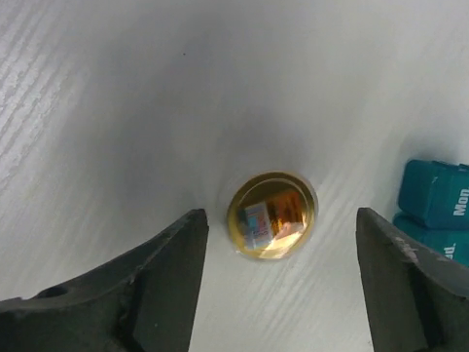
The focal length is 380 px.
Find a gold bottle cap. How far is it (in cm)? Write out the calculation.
Pixel: (271, 212)
Endpoints: (266, 259), (277, 172)
Apparent size = √((277 - 266)² + (259 - 172)²) = 88 px
Real size ≈ 3.6 cm
Depth = focal length · real size / apparent size = 380 · 3.6 / 88 = 15.5 cm
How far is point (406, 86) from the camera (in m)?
0.176
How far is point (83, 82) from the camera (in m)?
0.123
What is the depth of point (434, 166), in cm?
17.2
